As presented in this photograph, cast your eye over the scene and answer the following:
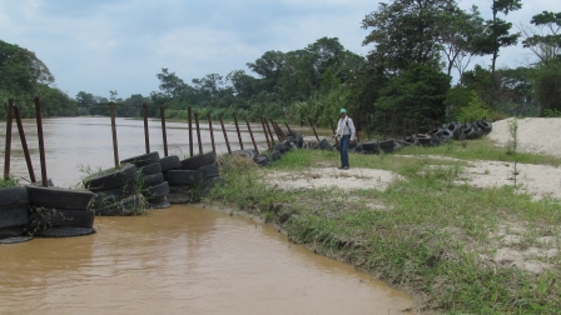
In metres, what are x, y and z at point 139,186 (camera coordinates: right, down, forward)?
(-2.61, 0.55, 10.41)

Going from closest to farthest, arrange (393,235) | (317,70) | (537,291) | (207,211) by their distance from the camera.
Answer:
1. (537,291)
2. (393,235)
3. (207,211)
4. (317,70)

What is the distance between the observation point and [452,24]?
3459 cm

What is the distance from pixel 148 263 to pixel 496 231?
4287 mm

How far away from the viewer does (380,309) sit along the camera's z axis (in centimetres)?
559

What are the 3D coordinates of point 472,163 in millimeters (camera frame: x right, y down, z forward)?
(5287, 159, 15841)

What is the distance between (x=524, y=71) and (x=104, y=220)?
43690 mm

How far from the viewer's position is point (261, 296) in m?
5.85

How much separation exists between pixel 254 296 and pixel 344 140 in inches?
340

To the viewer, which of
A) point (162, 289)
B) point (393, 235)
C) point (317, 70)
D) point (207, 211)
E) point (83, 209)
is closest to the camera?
point (162, 289)

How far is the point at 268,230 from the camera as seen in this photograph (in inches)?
362

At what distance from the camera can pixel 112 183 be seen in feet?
32.9

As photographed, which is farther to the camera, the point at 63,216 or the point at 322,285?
the point at 63,216

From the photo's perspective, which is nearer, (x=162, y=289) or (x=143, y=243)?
(x=162, y=289)

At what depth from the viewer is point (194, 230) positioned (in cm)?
915

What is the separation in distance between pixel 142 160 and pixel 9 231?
349 centimetres

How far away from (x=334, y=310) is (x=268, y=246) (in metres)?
2.64

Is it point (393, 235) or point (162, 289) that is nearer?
point (162, 289)

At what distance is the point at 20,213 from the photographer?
786 cm

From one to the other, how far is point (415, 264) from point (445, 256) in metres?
0.34

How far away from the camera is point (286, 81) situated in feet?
226

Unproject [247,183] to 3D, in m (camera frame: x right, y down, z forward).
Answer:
(-0.69, 0.53, 11.74)

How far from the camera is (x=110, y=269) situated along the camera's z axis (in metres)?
6.68
